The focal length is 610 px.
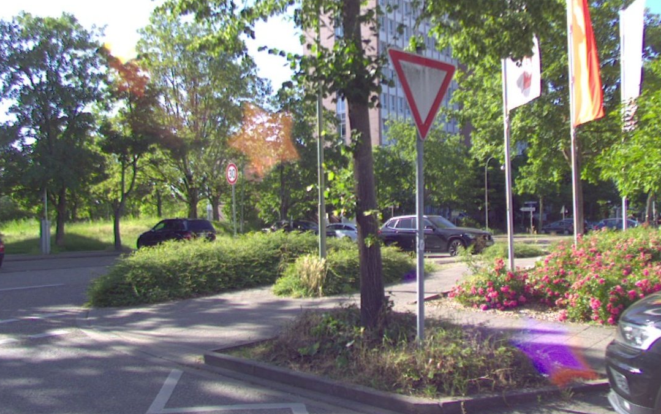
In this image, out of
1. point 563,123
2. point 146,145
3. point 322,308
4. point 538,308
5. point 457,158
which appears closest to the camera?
point 538,308

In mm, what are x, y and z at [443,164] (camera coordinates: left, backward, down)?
(-7742, -42008, -2857)

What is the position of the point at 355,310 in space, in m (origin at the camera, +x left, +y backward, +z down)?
(-0.37, -9.00, 1.48)

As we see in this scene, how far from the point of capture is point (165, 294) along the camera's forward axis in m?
11.2

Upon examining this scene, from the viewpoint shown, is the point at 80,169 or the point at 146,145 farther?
the point at 80,169

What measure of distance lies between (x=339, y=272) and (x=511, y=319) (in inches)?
151

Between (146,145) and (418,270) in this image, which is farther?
(146,145)

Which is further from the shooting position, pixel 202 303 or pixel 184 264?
pixel 184 264

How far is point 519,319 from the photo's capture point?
26.2 ft

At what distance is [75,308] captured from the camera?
1103cm

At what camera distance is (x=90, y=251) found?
3435 cm

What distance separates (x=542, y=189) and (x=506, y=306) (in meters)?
55.9

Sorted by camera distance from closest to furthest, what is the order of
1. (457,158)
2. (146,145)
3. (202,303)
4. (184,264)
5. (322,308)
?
(322,308) → (202,303) → (184,264) → (146,145) → (457,158)

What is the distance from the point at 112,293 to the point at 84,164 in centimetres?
2219

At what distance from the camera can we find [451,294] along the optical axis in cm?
1014

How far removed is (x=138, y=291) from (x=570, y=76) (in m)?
9.33

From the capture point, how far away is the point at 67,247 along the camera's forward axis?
34.2 meters

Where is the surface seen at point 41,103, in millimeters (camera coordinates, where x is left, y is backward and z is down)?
(14225, -30051, -4947)

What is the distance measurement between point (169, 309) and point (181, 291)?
4.36ft

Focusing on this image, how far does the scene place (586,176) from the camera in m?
24.6

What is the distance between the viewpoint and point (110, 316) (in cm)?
982

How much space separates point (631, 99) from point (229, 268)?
8.61 m

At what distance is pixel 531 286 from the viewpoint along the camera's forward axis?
29.7 ft
